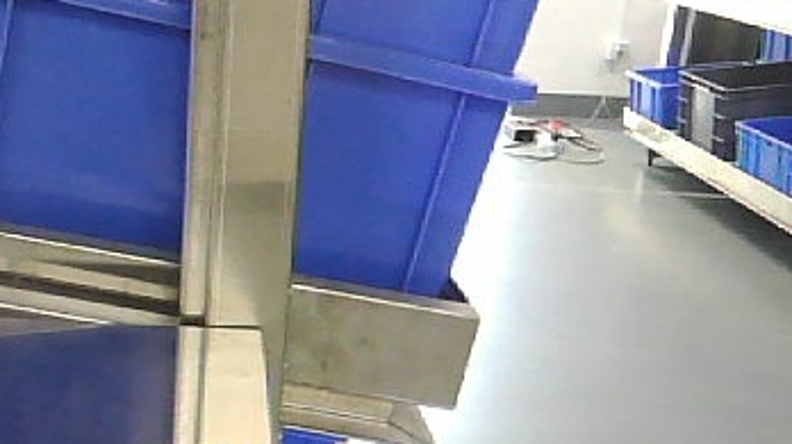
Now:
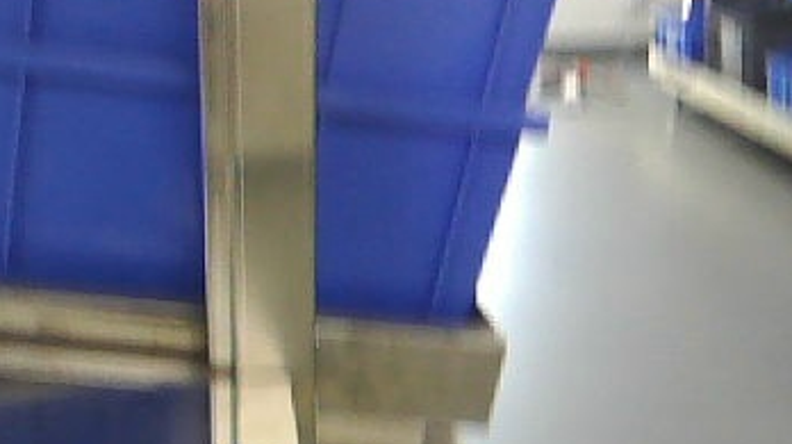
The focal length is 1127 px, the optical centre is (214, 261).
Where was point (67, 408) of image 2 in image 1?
[33, 334]
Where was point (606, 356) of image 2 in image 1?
[568, 392]
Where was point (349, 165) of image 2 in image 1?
[336, 118]
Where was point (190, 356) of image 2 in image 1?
[160, 305]
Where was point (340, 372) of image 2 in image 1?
[311, 330]
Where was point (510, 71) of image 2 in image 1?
[503, 33]
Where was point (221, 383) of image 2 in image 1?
[193, 322]
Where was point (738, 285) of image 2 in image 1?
[701, 333]
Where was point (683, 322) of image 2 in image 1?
[646, 364]
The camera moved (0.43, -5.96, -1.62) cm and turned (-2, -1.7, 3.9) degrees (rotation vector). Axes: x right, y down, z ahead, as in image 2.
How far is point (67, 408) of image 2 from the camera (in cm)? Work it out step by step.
Same point in image 1: (33, 334)
Lens distortion: small
Corrected for the turn = (33, 334) rotated by (2, 1.7, -3.9) degrees = (71, 305)
Shift in y = 305 - 408 = -103 px
Pixels from centre = 305 - 261 = 44 px
Depth = (focal length · move down - pixels from centre · move ahead) / shift = (1127 · (-5.96) - 44 · (-1.62)) / (-103) = (-6716.92 - (-71.28)) / (-103) = -6645.64 / (-103) = 64.5 cm
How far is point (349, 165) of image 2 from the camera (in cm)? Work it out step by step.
Same point in image 1: (336, 118)
Lens distortion: small
Corrected for the turn = (336, 118) rotated by (2, 1.7, -3.9) degrees = (359, 68)
Shift in y = 68 - 165 = -97 px
Pixels from centre = 68 - 261 = -193 px
Depth = (focal length · move down - pixels from centre · move ahead) / shift = (1127 · (-5.96) - (-193) · (-1.62)) / (-97) = (-6716.92 - 312.66) / (-97) = -7029.58 / (-97) = 72.5 cm
